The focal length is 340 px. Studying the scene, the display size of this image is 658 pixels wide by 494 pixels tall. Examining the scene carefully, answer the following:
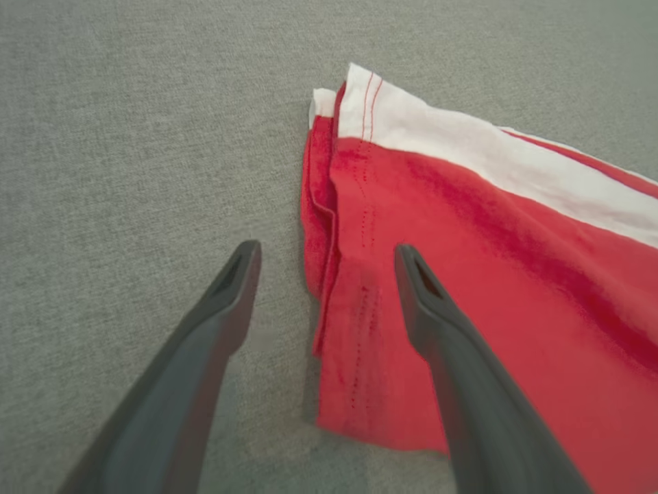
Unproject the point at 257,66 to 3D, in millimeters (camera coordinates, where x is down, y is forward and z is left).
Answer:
(-96, 173, 38)

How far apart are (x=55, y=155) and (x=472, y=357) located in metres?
0.162

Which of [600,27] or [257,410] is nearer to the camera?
[257,410]

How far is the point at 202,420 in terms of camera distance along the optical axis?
66mm

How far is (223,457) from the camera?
0.113 m

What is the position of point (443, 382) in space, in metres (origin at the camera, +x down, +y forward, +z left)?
(0.029, 0.074, -0.025)

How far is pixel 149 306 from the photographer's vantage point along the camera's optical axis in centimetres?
12.0

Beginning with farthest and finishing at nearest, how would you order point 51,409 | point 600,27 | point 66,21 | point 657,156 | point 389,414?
1. point 600,27
2. point 657,156
3. point 66,21
4. point 389,414
5. point 51,409

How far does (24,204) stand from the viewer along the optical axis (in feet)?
0.387

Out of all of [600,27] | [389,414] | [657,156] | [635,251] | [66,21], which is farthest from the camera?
[600,27]

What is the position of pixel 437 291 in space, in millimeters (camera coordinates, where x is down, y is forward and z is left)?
(11, 88, -28)

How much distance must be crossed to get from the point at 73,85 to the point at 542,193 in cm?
23.8

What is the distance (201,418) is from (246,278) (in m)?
0.034

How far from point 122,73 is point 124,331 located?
119 millimetres

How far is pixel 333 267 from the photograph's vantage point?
0.140 meters

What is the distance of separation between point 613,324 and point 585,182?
0.254 ft

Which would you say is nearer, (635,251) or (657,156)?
(635,251)

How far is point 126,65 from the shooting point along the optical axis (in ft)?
0.495

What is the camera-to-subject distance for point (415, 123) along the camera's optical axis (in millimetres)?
165

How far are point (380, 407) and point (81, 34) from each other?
0.717 ft

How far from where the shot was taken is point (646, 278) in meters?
0.188

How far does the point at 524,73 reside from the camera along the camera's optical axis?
0.790ft

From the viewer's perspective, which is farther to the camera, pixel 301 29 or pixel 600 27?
pixel 600 27
